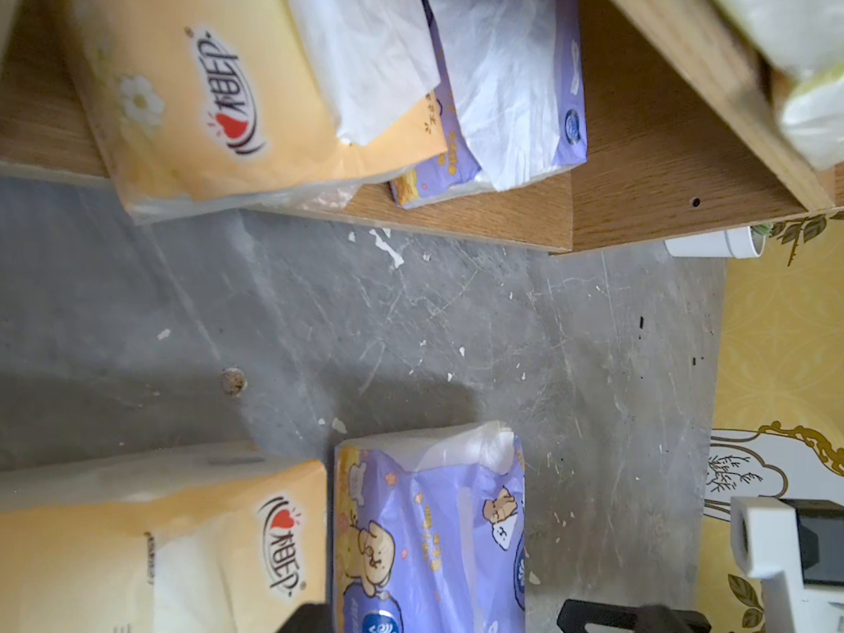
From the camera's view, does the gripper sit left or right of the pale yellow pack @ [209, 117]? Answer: right
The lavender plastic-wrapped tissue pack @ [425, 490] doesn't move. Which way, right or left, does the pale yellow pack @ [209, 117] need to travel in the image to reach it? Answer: right
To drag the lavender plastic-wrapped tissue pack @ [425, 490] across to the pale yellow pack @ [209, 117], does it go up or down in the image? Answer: up
